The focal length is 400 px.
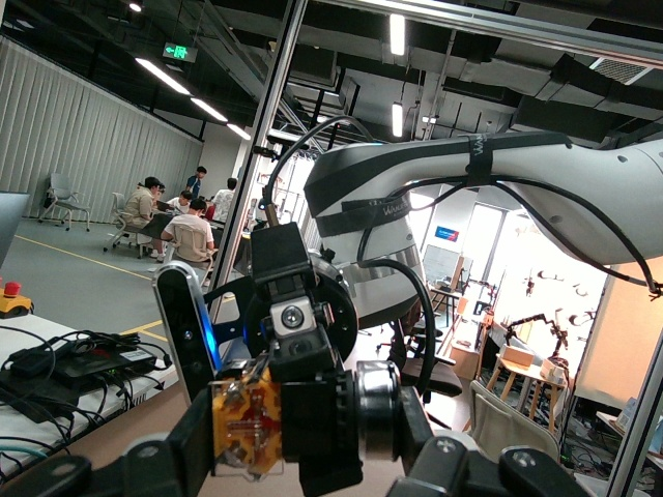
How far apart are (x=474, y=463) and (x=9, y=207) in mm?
1144

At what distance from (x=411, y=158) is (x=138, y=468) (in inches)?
11.85

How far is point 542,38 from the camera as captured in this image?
100.0cm

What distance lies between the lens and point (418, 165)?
346 mm

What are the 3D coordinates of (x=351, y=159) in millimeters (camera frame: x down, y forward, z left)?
(-81, 351, -15)

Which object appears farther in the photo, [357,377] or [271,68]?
[271,68]

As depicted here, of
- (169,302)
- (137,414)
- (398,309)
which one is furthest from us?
(137,414)

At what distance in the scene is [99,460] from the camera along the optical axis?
2.475 ft

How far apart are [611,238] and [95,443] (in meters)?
0.93

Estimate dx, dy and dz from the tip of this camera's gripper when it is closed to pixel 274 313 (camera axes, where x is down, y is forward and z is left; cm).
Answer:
(-3.7, 0.4, 1.5)

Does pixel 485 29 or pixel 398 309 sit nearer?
pixel 398 309

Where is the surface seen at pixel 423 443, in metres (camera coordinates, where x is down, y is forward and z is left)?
(0.055, 0.116, -0.026)

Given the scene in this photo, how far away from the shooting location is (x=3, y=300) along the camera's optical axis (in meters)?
1.28

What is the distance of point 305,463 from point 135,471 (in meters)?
0.06

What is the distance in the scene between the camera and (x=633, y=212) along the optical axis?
1.092 ft

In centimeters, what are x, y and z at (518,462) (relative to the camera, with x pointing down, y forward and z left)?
(5.3, 10.1, -4.7)

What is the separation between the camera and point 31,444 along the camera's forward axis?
736mm

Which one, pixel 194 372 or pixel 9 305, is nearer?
pixel 194 372

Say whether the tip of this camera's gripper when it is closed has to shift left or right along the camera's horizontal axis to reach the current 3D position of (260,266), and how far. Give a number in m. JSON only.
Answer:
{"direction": "left", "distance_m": 0.024}

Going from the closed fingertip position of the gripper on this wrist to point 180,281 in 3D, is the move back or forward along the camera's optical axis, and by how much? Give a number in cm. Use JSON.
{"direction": "forward", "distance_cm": 5.6}

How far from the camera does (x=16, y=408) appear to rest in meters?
0.81

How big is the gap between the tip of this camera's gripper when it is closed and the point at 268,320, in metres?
0.04

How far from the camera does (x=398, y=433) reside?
0.465 ft

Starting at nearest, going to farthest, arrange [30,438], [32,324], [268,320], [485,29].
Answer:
[268,320] → [30,438] → [485,29] → [32,324]

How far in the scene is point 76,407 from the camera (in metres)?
0.84

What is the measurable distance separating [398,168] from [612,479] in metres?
1.19

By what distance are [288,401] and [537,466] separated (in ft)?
0.26
